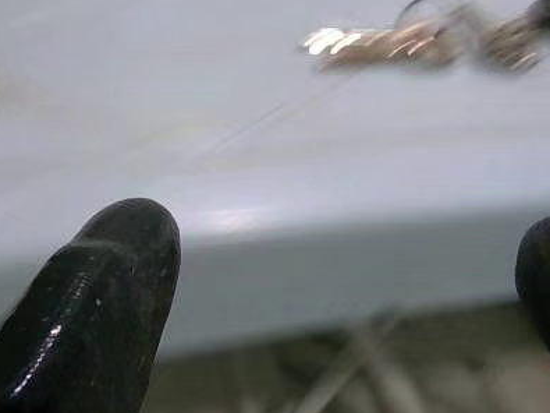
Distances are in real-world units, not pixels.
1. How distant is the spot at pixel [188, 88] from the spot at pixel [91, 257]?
12.1 centimeters
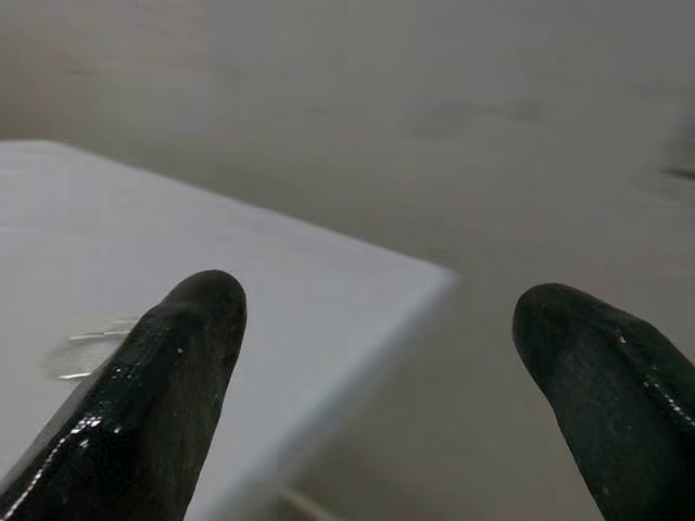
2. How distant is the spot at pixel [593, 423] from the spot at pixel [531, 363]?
2.1 centimeters
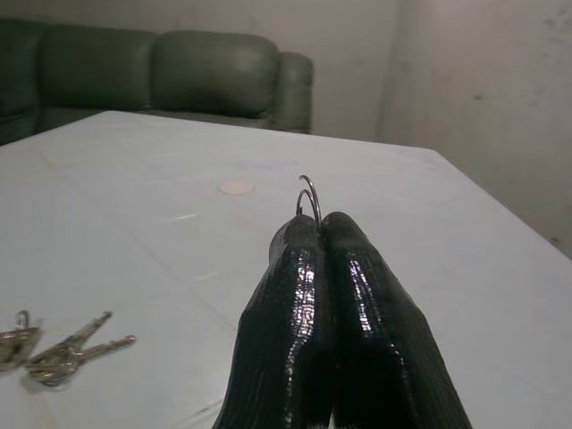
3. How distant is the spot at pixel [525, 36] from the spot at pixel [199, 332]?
88.9 centimeters
